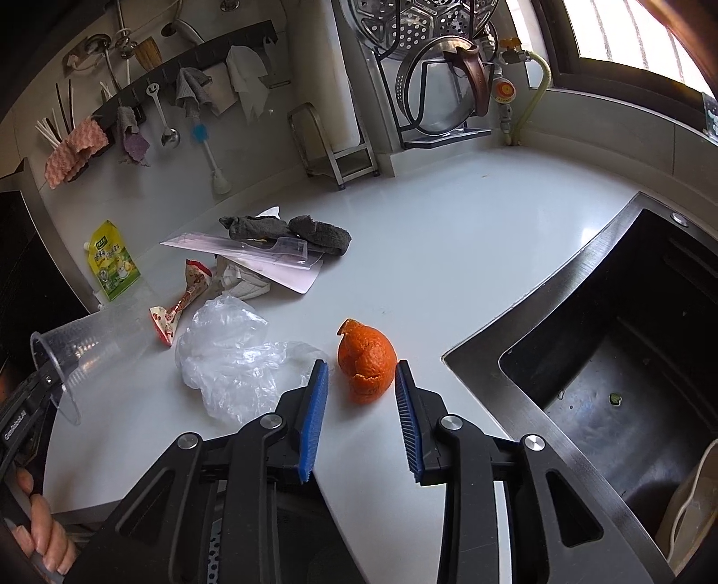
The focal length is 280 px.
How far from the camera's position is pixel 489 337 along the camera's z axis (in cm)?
15.7

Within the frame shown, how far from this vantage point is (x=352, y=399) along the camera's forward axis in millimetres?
153

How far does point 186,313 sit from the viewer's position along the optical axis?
29.0 centimetres

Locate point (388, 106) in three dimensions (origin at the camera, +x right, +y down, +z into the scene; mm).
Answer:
(45, -324, 360)

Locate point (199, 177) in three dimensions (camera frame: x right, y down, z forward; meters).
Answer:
(-0.369, -0.294, 0.503)

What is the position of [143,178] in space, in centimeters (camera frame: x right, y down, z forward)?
(-49.8, -29.3, 43.5)

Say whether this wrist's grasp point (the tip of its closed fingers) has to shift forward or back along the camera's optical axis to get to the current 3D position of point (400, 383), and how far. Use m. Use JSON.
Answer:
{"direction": "back", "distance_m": 0.024}

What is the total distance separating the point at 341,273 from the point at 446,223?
0.123 meters

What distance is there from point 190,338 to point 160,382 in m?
0.099

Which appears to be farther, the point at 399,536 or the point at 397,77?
the point at 397,77

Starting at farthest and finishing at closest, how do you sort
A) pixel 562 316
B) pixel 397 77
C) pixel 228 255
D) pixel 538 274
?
pixel 397 77 → pixel 228 255 → pixel 538 274 → pixel 562 316

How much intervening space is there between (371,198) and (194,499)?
39.3 cm

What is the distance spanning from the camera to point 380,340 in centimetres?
14.4

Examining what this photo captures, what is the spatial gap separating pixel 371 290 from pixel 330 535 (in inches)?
6.91

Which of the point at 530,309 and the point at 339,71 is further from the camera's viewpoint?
the point at 339,71

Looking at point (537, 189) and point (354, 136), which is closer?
point (537, 189)

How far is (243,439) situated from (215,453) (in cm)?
1.2

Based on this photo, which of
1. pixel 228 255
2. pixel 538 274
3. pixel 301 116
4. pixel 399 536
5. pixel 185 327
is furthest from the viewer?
pixel 301 116

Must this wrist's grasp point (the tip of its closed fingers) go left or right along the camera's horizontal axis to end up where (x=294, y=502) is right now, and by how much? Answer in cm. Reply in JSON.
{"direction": "left", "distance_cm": 3.6}

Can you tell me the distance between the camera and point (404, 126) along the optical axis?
14.83 inches

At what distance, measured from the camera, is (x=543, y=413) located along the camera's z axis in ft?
0.365

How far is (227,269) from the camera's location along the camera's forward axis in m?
0.239

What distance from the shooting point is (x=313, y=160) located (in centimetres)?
53.7

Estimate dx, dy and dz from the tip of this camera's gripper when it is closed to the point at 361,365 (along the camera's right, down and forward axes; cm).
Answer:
(-0.1, -0.7, 0.5)

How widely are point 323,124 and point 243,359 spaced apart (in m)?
0.376

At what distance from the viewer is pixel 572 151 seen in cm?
34.3

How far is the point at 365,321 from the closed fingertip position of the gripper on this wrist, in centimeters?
7.3
